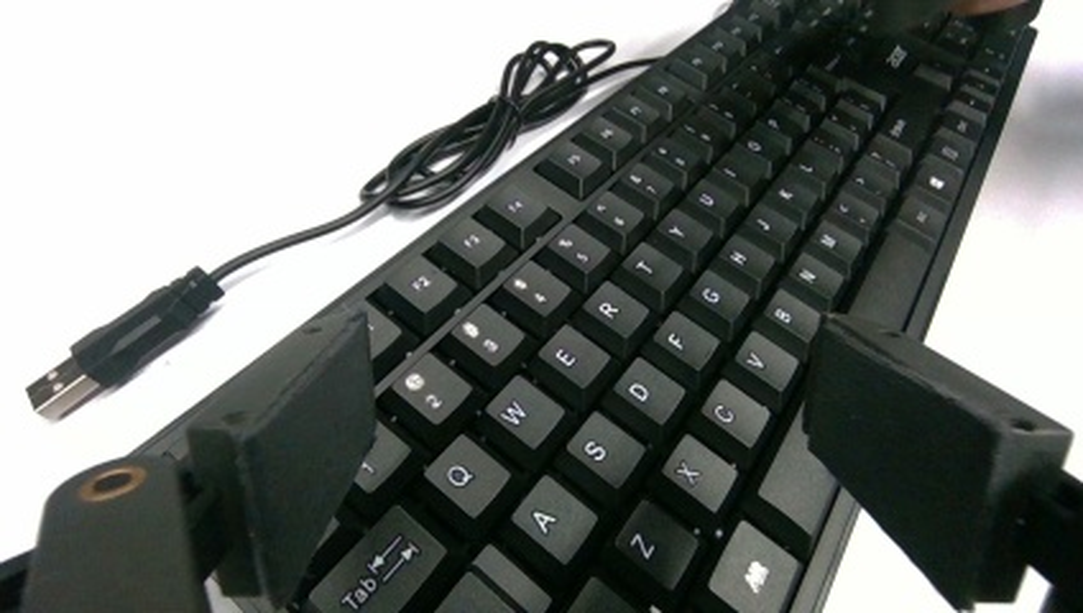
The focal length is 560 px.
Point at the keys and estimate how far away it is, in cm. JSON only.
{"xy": [614, 448], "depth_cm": 12.3}
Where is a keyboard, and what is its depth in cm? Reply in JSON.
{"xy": [639, 317], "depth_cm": 14.4}
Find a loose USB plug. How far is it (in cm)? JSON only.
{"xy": [62, 384], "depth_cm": 12.8}
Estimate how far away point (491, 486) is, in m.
0.11
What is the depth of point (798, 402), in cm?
14.1
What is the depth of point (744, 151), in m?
0.19
